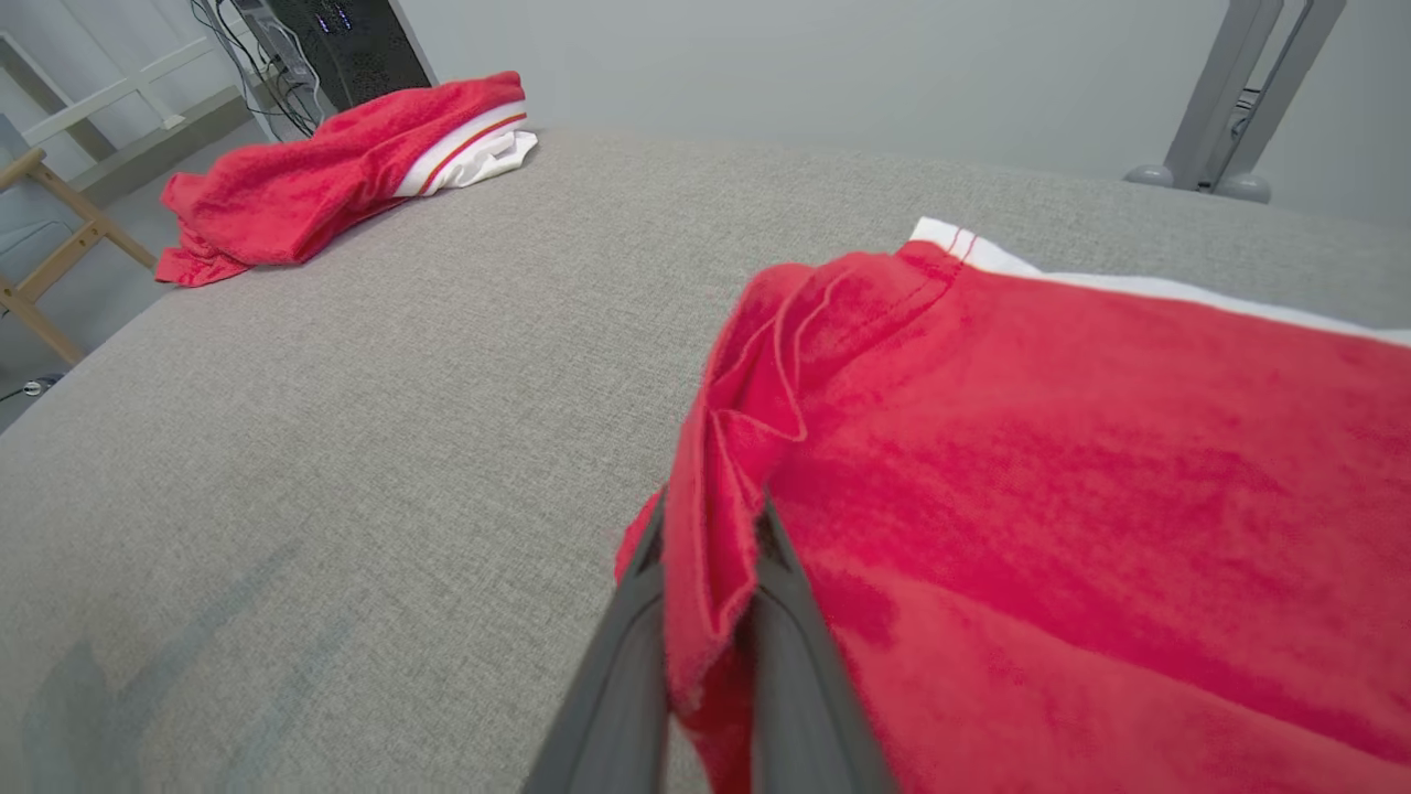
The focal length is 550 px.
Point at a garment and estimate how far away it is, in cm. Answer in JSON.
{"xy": [428, 139], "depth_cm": 35.9}
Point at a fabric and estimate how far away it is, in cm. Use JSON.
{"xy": [321, 503], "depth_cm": 19.6}
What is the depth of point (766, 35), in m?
0.54
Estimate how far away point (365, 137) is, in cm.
35.2
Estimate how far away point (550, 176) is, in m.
0.36
